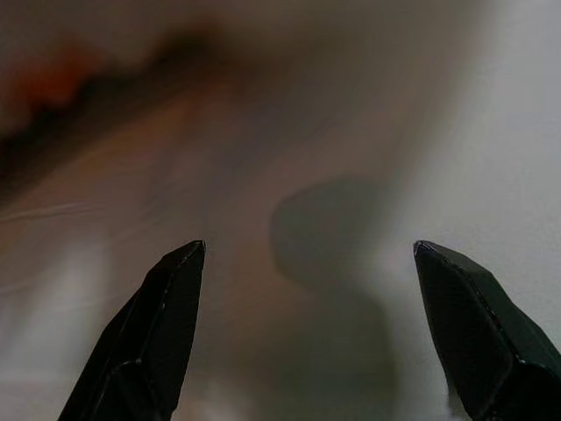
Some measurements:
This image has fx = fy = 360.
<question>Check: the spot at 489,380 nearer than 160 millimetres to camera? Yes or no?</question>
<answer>yes</answer>
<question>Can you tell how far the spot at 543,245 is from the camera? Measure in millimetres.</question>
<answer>The spot at 543,245 sits about 104 millimetres away.</answer>
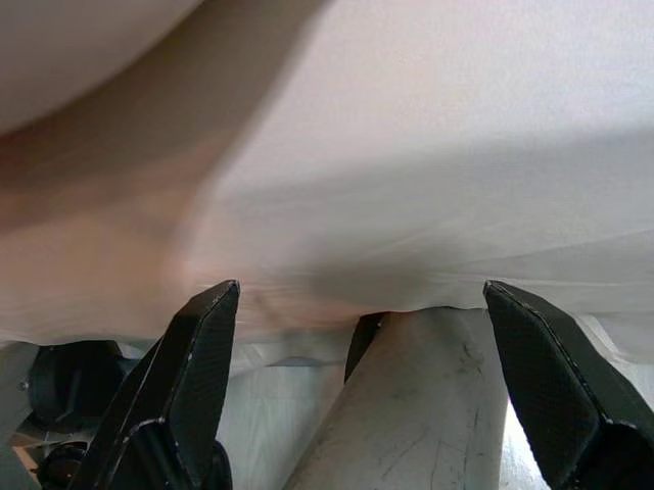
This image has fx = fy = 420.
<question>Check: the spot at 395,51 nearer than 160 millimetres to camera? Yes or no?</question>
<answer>yes</answer>
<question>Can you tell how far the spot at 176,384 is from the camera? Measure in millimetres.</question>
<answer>The spot at 176,384 sits about 71 millimetres away.</answer>
